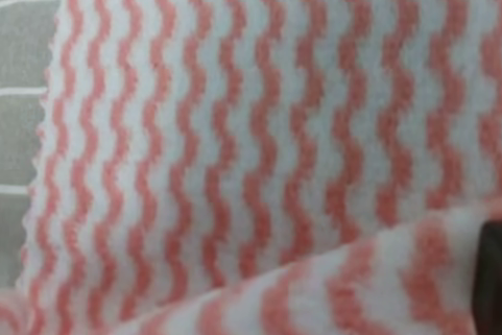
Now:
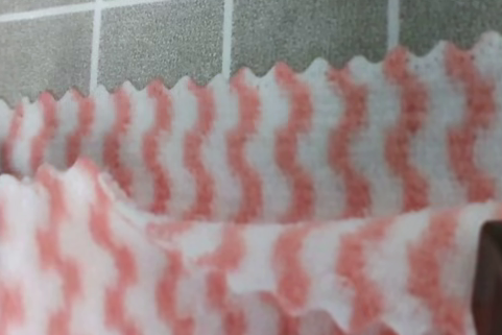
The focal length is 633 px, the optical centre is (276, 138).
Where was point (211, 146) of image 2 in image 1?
out of view
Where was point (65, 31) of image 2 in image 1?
out of view
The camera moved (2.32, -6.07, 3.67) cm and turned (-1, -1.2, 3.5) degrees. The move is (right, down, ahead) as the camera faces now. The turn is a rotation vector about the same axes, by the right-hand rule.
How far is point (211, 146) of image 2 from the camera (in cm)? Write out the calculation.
Same point in image 1: out of view, so can't triangulate
Estimated depth ≈ 17.8 cm
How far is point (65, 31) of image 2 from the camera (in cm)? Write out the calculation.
Same point in image 1: out of view, so can't triangulate
Estimated depth ≈ 21.3 cm
